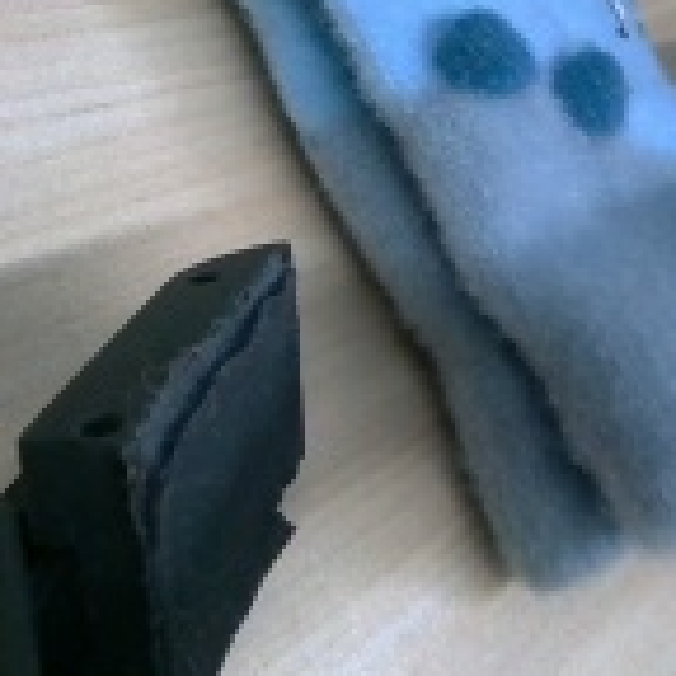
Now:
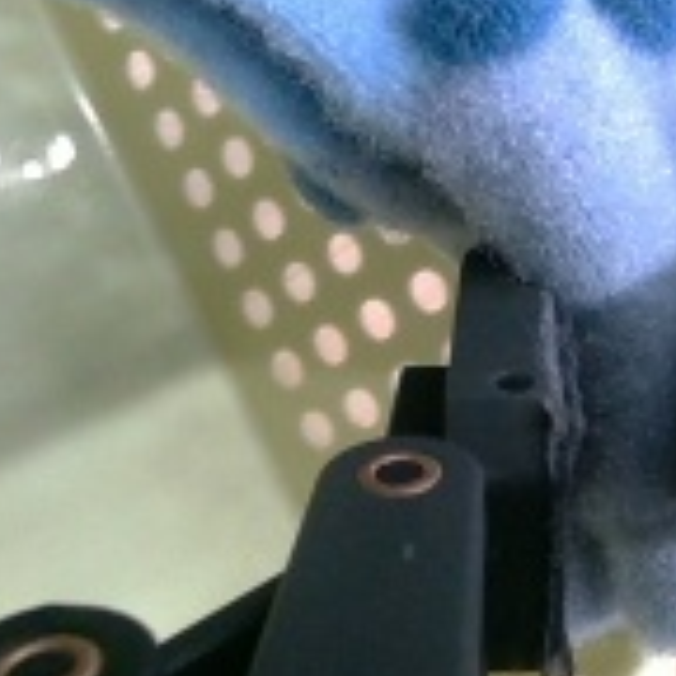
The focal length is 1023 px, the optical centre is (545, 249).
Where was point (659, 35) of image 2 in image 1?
moved
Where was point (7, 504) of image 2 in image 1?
out of view
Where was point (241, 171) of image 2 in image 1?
out of view
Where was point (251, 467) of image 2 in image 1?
out of view
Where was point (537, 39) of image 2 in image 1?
moved
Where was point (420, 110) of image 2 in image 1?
moved
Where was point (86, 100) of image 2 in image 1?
out of view
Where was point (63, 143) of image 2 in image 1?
out of view
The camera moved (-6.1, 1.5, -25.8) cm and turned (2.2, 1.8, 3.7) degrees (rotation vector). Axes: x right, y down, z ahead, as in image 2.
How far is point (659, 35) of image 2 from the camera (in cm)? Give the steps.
Match in image 1: it moved, so can't triangulate
Depth ≈ 9.8 cm
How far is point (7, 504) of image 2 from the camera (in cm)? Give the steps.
Match in image 1: out of view, so can't triangulate
Depth ≈ 19.7 cm
